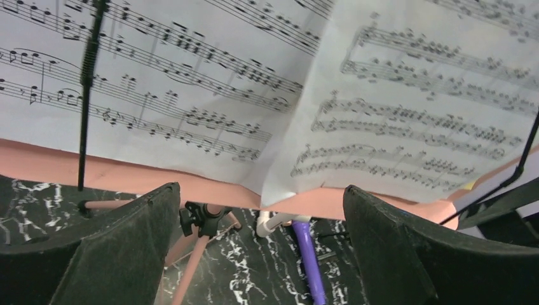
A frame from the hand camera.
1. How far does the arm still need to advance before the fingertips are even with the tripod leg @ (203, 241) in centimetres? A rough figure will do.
Estimated 6 centimetres.
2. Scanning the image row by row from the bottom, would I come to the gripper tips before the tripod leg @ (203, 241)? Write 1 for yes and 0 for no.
0.
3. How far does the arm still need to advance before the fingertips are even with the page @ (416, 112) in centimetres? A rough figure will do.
Estimated 5 centimetres.
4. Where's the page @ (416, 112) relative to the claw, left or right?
Right, judging by the image.
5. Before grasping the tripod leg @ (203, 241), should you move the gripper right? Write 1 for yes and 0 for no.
0
